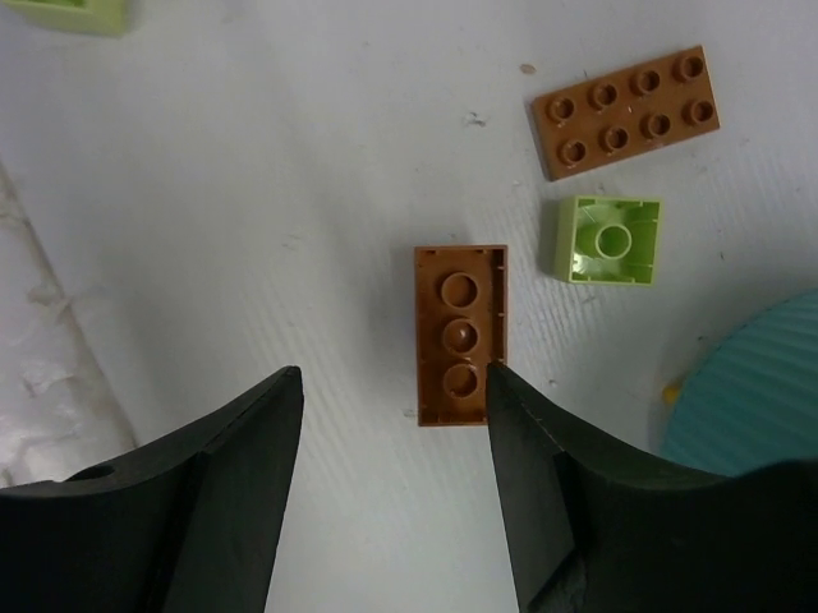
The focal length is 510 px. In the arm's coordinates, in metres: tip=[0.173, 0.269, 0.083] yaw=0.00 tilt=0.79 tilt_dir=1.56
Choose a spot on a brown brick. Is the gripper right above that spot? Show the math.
Brown brick: at (460, 332)
Going straight down, the gripper lands at: (398, 344)
Gap right in the image ≈ 0.023 m
Gap up in the image ≈ 0.009 m
Image right, in the arm's axes = (cos(yaw), sin(yaw)) = (cos(0.00), sin(0.00)) = (1.000, 0.000)
Image up, in the arm's axes = (-sin(yaw), cos(yaw)) = (0.000, 1.000)
Move = gap right · image right + gap up · image up = 0.023 · (1.000, 0.000) + 0.009 · (0.000, 1.000) = (0.023, 0.009) m
Target = tip + move = (0.173, 0.269) + (0.023, 0.009) = (0.196, 0.278) m
Distance to move = √(0.023² + 0.009²) = 0.025 m
Lined up (within 0.02 m)? 0.025 ≥ 0.02, so no
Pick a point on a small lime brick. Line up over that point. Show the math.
Small lime brick: at (610, 238)
Going straight down, the gripper lands at: (398, 344)
Gap right in the image ≈ 0.079 m
Gap up in the image ≈ 0.041 m
Image right, in the arm's axes = (cos(yaw), sin(yaw)) = (cos(0.00), sin(0.00)) = (1.000, 0.000)
Image up, in the arm's axes = (-sin(yaw), cos(yaw)) = (0.000, 1.000)
Move = gap right · image right + gap up · image up = 0.079 · (1.000, 0.000) + 0.041 · (0.000, 1.000) = (0.079, 0.041) m
Target = tip + move = (0.173, 0.269) + (0.079, 0.041) = (0.252, 0.310) m
Distance to move = √(0.079² + 0.041²) = 0.089 m
Already lined up (within 0.02 m)? 0.089 ≥ 0.02, so no
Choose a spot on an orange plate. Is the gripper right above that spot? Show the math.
Orange plate: at (626, 114)
Going straight down, the gripper lands at: (398, 344)
Gap right in the image ≈ 0.086 m
Gap up in the image ≈ 0.087 m
Image right, in the arm's axes = (cos(yaw), sin(yaw)) = (cos(0.00), sin(0.00)) = (1.000, 0.000)
Image up, in the arm's axes = (-sin(yaw), cos(yaw)) = (0.000, 1.000)
Move = gap right · image right + gap up · image up = 0.086 · (1.000, 0.000) + 0.087 · (0.000, 1.000) = (0.086, 0.087) m
Target = tip + move = (0.173, 0.269) + (0.086, 0.087) = (0.259, 0.356) m
Distance to move = √(0.086² + 0.087²) = 0.122 m
Lined up (within 0.02 m)? 0.122 ≥ 0.02, so no
